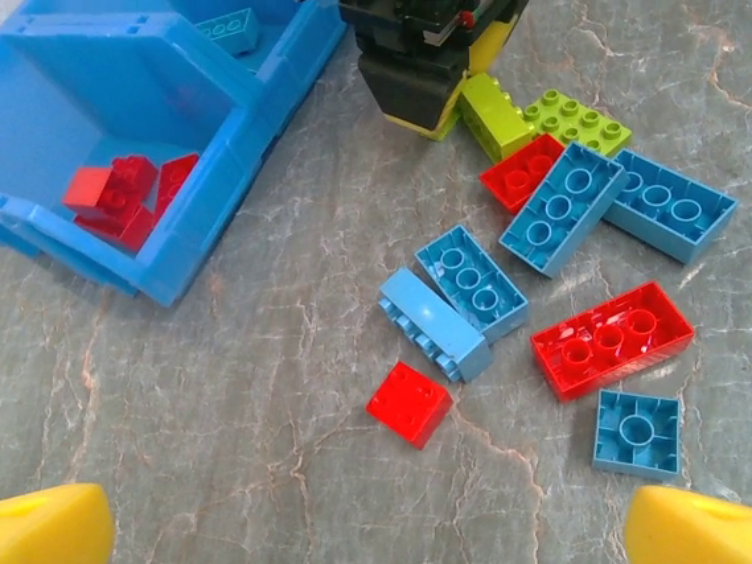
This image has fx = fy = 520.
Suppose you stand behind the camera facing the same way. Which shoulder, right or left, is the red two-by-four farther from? left
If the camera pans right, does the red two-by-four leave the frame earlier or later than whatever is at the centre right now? later
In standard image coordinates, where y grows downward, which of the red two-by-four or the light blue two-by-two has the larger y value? the light blue two-by-two
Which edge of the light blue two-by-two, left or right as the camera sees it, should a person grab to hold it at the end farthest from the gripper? right
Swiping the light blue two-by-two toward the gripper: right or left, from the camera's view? left
